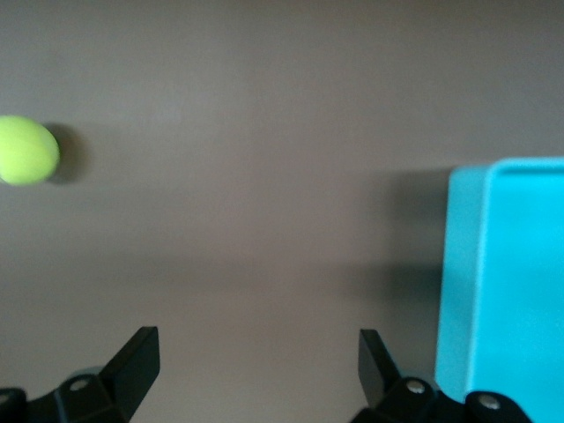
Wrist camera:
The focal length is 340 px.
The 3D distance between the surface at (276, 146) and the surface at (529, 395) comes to 378 millimetres.
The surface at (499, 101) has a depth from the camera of 315 millimetres.
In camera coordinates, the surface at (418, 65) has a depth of 320 millimetres.
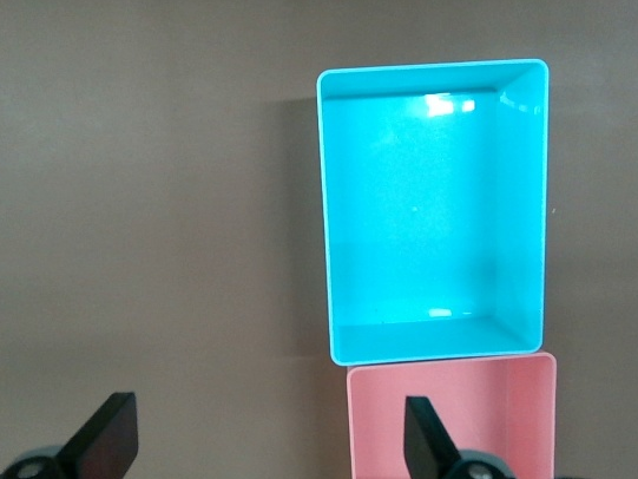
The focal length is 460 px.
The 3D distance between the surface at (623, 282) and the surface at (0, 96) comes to 837 millimetres.
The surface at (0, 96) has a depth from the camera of 547 millimetres.
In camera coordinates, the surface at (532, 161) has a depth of 507 millimetres.
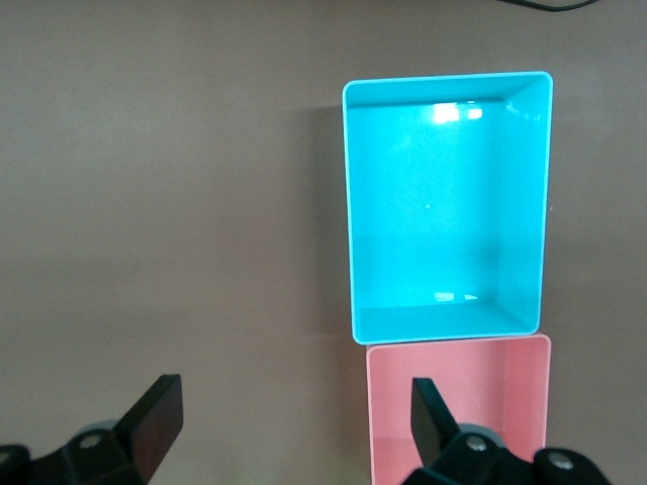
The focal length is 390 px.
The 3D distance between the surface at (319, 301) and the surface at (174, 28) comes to 428 millimetres.
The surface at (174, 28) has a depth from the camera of 520 millimetres.
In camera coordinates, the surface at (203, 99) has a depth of 537 millimetres.
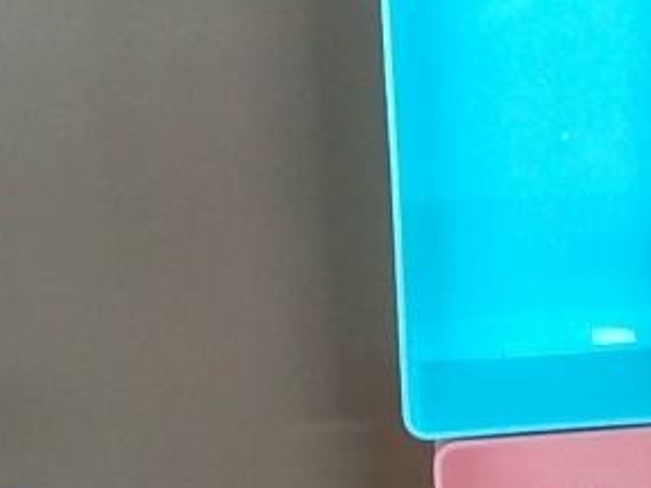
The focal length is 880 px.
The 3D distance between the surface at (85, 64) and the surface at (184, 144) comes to 82 millimetres.
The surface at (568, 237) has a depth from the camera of 587 millimetres.
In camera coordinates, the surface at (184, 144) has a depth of 581 millimetres.
